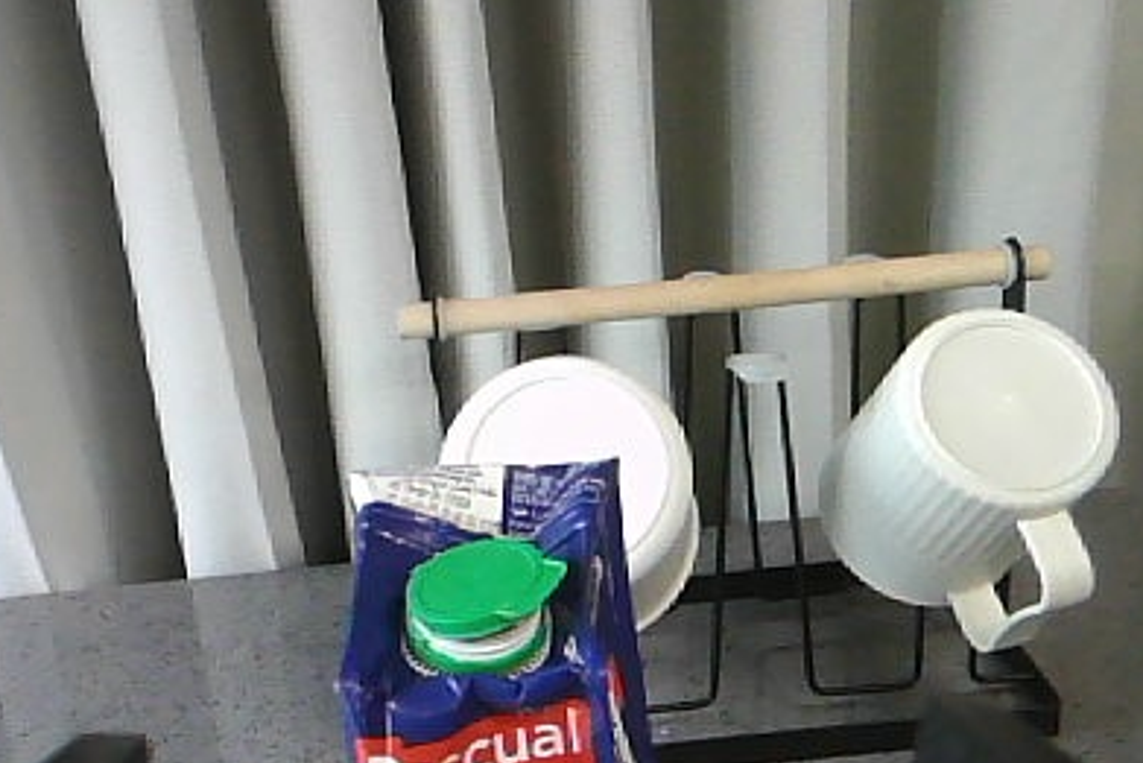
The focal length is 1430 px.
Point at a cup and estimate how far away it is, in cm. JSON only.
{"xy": [954, 477], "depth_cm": 46.3}
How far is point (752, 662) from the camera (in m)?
0.603
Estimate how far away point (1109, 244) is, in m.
0.710
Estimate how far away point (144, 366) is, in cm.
71.5
